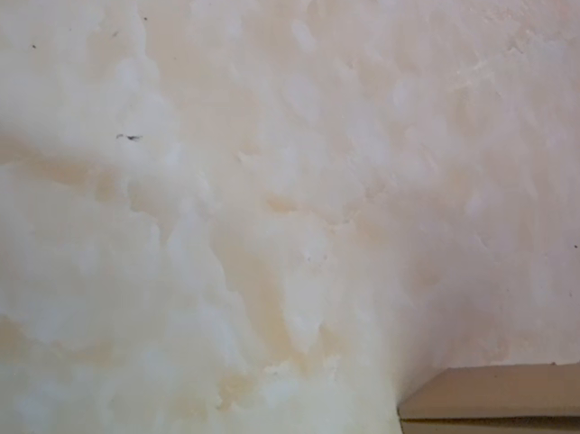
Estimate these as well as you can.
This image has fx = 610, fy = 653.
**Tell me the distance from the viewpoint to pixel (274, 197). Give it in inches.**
10.3in, roughly.

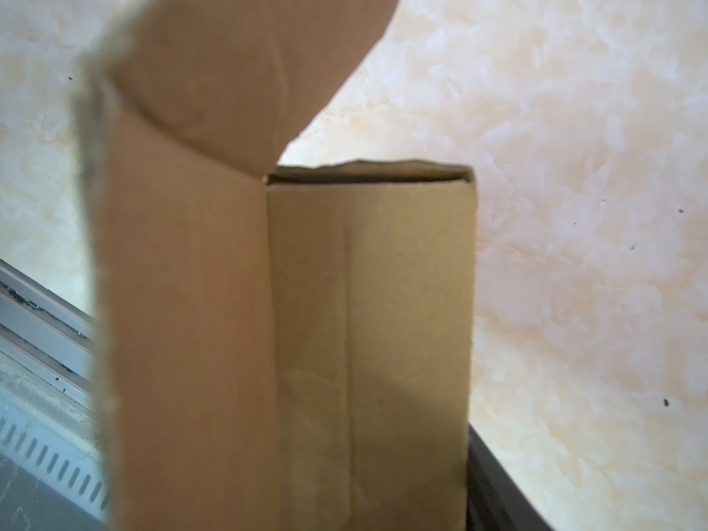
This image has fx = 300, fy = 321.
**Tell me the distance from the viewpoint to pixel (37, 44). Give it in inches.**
10.5in, roughly.

